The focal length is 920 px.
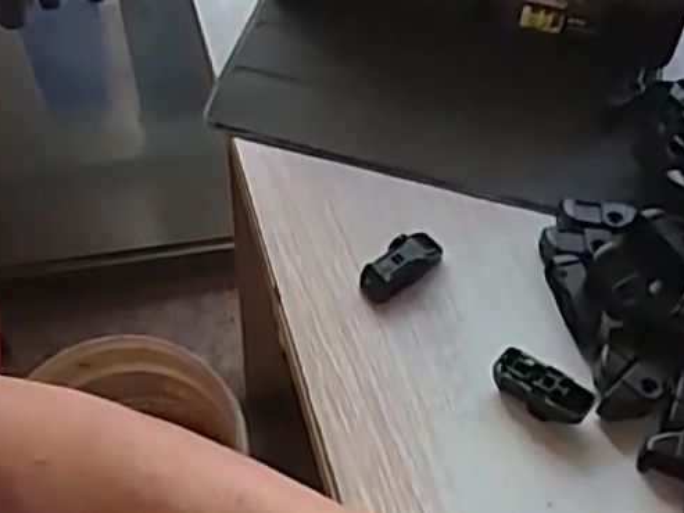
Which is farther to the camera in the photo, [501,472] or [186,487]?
[501,472]

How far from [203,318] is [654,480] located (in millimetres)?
956

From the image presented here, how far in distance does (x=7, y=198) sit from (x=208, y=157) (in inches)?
12.76

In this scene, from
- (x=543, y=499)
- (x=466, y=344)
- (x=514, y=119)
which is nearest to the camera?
(x=543, y=499)

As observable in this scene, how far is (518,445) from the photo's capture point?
42.9 centimetres

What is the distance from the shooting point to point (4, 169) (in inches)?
52.34

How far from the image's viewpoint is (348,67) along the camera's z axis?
59.2 cm

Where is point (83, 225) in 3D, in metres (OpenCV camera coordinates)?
(-0.413, -0.050, 1.462)

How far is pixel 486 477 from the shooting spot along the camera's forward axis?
417 mm

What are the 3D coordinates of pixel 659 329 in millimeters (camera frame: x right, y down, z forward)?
(149, 34, 438)

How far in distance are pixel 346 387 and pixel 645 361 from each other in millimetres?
141

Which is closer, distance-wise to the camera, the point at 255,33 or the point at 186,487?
the point at 186,487

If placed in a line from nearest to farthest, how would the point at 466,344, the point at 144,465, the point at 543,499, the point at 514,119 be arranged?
the point at 144,465 < the point at 543,499 < the point at 466,344 < the point at 514,119

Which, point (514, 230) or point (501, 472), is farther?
point (514, 230)

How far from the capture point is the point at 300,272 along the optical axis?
485 millimetres

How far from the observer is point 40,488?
0.343 m

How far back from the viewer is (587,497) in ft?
1.372

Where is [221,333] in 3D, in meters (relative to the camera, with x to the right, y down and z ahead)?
(-0.173, 0.110, 1.316)

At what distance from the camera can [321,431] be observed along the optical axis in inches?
16.81

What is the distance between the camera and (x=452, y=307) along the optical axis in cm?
47.1

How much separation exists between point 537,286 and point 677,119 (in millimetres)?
122

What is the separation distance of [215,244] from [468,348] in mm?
906

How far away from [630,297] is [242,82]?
0.254 meters
